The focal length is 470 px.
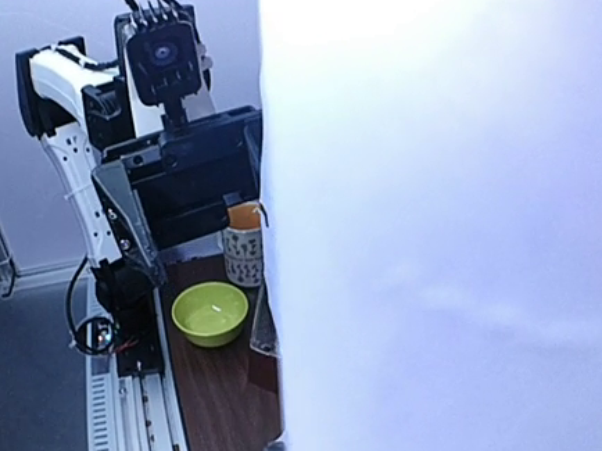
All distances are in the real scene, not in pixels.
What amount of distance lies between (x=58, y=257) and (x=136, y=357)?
0.317 meters

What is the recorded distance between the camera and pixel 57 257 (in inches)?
32.30

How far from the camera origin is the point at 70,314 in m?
0.709

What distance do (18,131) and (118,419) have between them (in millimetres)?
486

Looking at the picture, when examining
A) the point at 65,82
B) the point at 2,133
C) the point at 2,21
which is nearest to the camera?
the point at 65,82

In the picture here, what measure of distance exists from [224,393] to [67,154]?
1.239 ft

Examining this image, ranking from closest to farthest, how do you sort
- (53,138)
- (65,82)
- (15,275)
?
(65,82), (53,138), (15,275)

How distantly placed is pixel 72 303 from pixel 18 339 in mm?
119

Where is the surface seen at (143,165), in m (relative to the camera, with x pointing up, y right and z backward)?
(0.034, -0.092, -0.262)

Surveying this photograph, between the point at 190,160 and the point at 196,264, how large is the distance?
23.40 inches

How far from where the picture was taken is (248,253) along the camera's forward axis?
747mm

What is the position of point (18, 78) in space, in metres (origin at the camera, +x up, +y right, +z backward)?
(0.180, -0.350, -0.492)

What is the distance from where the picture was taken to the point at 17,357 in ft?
2.082

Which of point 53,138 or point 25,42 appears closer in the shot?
point 53,138

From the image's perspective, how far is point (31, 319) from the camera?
27.84 inches

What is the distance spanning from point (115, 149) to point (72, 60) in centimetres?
27.4

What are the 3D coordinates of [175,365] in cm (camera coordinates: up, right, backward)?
(-20.4, -18.0, -64.6)

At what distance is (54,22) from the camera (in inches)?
24.07

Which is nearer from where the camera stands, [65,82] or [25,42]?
[65,82]

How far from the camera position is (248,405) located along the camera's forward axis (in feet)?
1.937

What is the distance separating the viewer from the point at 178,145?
26.2 centimetres

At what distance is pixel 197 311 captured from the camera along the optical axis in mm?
712

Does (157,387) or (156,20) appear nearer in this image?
(156,20)
